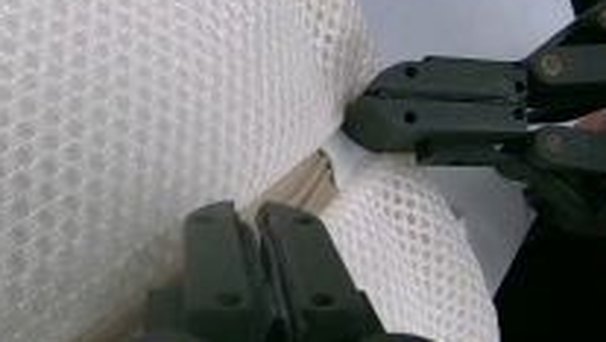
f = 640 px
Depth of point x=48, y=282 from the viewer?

10.7 centimeters.

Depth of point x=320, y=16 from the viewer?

17.3 centimeters.

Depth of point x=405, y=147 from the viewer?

17.8 centimeters.

